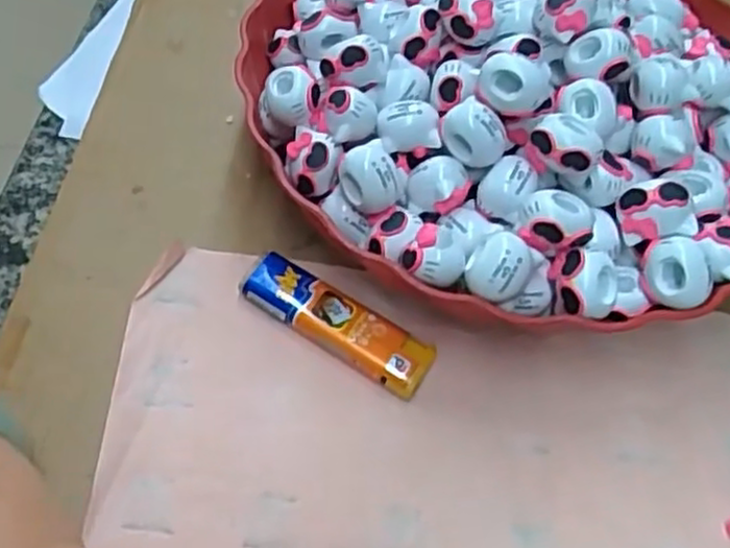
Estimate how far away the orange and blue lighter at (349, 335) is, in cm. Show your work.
Edge pixels: (249, 272), (424, 378)
Physical span: about 8.1 cm
Span in the image = sqrt((424 - 249)^2 + (378 - 272)^2) = 205 px
Focal length: about 770 px
Distance from the camera = focal length * physical span / span in the image = 770 * 8.1 / 205 = 30.4 cm
